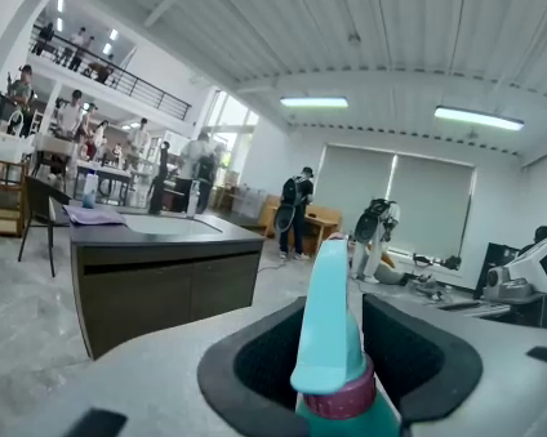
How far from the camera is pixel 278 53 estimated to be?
228.5 cm

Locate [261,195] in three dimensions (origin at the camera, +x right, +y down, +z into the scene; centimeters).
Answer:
(-31.1, -57.0, 491.0)

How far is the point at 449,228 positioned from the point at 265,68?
469.9cm

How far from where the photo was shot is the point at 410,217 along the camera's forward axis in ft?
11.257

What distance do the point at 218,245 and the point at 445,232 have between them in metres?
4.292

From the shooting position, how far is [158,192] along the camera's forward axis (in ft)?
3.189

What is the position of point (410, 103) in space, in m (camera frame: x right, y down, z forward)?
(2.069, -1.832, 2.237)

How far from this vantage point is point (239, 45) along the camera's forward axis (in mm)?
2326

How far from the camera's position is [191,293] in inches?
30.76

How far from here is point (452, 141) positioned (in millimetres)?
2704

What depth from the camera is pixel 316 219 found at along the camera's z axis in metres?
3.833

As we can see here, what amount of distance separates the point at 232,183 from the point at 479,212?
603.9cm

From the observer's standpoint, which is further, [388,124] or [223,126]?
[223,126]

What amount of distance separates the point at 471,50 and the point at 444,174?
2809 millimetres

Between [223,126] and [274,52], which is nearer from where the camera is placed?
[274,52]

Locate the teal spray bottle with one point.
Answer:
(329,326)

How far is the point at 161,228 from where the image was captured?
0.797 metres

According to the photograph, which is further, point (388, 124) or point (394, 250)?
point (394, 250)
